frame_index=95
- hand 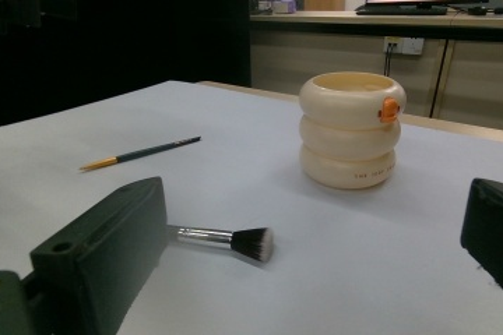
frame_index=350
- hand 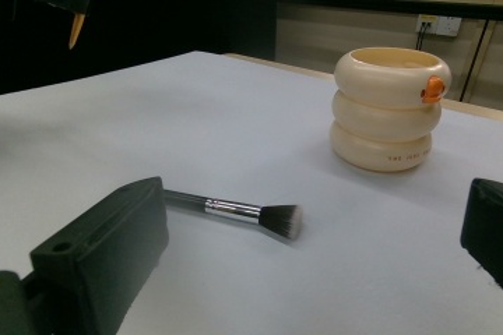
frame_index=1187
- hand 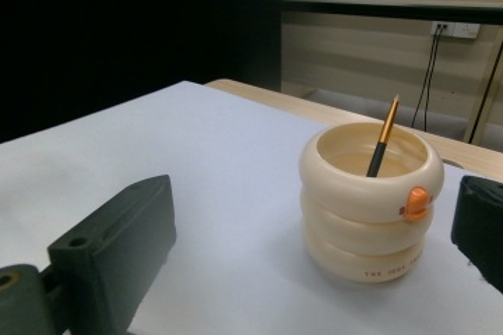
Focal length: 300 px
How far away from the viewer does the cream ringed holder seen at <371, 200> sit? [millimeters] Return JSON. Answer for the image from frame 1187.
{"value_mm": 185}

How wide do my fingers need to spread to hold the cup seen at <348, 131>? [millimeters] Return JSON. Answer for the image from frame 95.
{"value_mm": 97}

